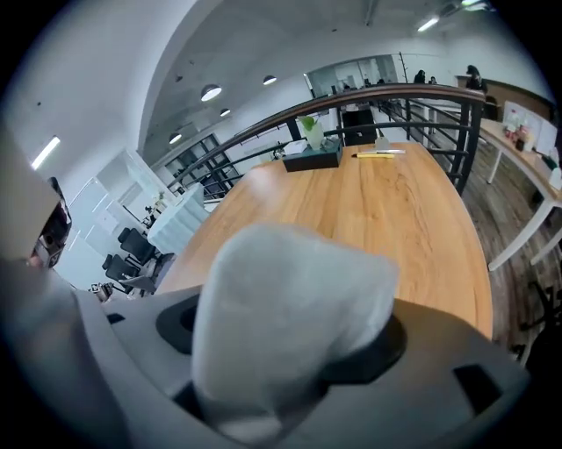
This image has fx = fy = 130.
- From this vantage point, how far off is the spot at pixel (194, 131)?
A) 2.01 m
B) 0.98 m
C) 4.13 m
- C
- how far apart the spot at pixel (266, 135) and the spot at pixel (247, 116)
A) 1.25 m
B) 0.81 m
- A
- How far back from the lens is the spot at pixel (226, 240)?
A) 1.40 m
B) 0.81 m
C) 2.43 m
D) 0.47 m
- D
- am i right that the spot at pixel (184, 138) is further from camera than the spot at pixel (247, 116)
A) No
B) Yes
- A
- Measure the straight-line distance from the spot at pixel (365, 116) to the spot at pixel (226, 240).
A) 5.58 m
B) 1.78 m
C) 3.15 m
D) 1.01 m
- A
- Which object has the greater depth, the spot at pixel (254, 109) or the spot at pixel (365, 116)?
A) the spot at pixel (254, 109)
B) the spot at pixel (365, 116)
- A
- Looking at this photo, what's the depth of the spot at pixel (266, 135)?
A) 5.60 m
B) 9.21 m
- A
